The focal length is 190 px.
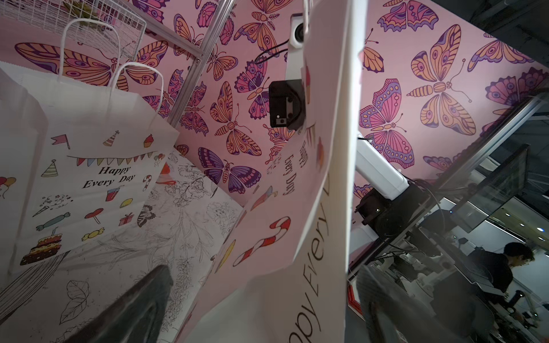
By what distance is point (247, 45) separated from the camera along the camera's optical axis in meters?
0.757

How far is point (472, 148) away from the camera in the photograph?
598mm

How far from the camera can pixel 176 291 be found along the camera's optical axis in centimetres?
42.8

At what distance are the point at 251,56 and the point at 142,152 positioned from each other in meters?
0.576

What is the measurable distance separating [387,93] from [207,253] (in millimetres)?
750

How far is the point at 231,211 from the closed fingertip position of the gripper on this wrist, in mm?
688

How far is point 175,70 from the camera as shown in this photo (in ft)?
2.496

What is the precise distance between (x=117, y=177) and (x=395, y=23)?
860 mm

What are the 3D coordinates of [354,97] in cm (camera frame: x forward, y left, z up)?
(6.1, -2.8, 2.1)

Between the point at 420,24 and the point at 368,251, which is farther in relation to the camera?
the point at 420,24

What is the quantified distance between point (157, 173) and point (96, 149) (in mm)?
152

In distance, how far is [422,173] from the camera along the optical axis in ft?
2.161

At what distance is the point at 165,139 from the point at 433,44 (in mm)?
813

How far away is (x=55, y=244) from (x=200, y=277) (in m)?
0.286

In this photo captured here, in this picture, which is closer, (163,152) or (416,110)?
(163,152)

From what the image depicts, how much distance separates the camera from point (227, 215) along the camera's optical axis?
734 mm

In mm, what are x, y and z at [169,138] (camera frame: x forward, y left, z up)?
(407, 202, 58)

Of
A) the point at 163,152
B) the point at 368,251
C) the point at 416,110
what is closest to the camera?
the point at 163,152

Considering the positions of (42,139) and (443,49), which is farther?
(443,49)

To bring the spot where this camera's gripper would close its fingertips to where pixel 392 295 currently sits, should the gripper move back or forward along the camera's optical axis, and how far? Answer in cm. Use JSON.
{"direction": "back", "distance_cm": 2.4}

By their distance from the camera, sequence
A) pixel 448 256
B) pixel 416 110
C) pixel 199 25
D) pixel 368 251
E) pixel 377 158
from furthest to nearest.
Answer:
1. pixel 199 25
2. pixel 416 110
3. pixel 448 256
4. pixel 368 251
5. pixel 377 158

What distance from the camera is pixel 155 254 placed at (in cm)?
46.3

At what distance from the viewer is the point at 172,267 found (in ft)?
1.528

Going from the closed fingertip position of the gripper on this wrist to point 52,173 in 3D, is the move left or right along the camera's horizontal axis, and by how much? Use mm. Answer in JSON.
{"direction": "left", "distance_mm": 290}

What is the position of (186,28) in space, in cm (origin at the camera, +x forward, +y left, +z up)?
(68.7, 28.1, 46.6)

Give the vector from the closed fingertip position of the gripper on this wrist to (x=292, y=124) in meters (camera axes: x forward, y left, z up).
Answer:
(0.195, -0.041, 0.112)

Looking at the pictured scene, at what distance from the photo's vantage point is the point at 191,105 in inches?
34.45
